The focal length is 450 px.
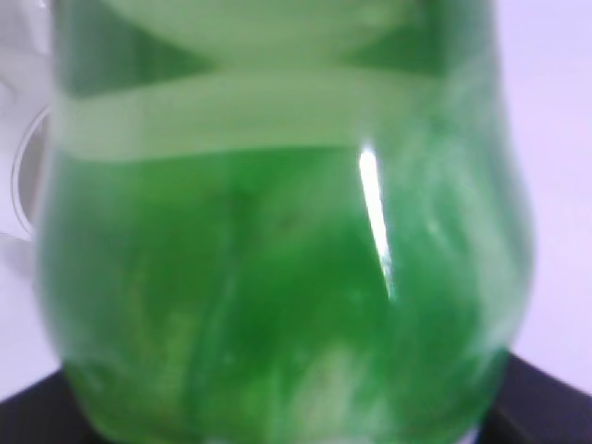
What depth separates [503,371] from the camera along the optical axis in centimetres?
7.2

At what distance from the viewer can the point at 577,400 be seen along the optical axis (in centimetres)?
6.3

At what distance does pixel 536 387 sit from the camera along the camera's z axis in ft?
0.220

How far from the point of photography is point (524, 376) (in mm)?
70

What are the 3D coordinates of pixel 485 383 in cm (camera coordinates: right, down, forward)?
(2.8, 2.7, 6.8)

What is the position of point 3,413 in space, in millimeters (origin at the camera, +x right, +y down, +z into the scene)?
(-40, 28, 62)

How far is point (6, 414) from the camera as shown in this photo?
6.1 centimetres

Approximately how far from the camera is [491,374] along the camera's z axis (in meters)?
0.071

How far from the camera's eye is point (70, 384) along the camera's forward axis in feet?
0.227

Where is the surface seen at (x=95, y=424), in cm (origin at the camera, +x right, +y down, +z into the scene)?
(-2.6, 2.8, 5.9)

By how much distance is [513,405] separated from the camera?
0.062m

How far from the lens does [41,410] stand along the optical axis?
0.206ft
